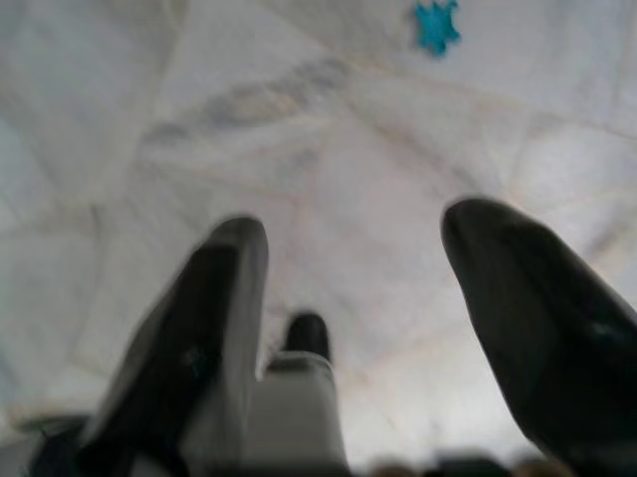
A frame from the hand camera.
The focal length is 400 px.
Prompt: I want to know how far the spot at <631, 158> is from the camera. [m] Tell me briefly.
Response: The spot at <631, 158> appears at a camera distance of 0.611 m.

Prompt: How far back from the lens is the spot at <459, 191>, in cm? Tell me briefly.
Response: The spot at <459, 191> appears at a camera distance of 63.8 cm.

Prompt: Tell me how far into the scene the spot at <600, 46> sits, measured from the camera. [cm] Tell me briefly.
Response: The estimated depth of the spot at <600, 46> from the camera is 62.5 cm.

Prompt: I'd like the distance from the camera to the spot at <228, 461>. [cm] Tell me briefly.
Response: In this image, the depth of the spot at <228, 461> is roughly 9.4 cm.

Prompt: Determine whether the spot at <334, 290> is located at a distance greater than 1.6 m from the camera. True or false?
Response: False

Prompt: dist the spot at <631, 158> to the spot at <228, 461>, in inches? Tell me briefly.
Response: From the spot at <631, 158> to the spot at <228, 461> it is 29.2 in.

